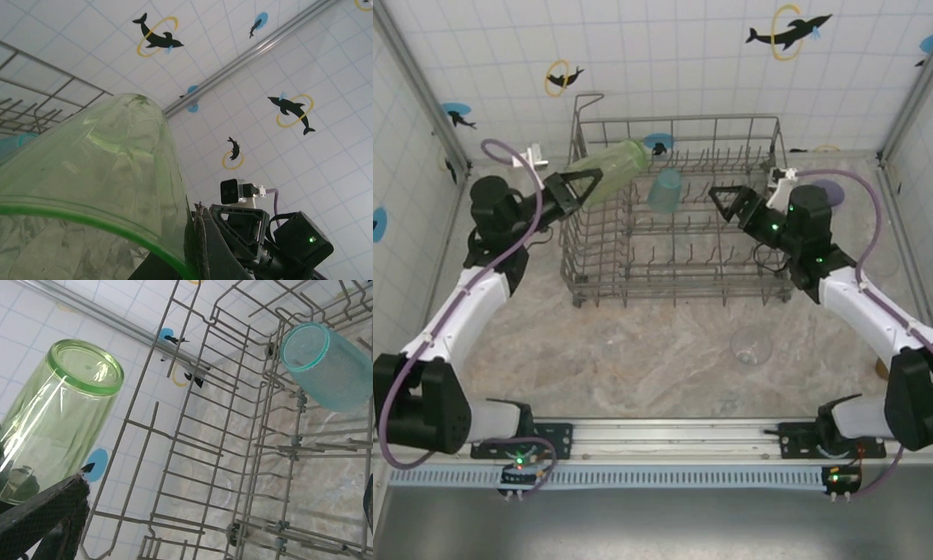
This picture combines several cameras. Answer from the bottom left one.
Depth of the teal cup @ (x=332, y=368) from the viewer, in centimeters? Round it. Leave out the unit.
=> 28
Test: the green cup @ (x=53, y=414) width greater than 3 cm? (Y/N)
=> Y
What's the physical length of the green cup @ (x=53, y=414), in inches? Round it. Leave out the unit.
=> 6
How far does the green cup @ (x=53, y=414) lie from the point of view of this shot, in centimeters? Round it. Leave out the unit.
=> 22
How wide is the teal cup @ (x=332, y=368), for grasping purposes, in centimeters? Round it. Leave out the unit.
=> 7
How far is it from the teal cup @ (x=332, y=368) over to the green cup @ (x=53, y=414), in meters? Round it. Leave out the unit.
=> 0.25
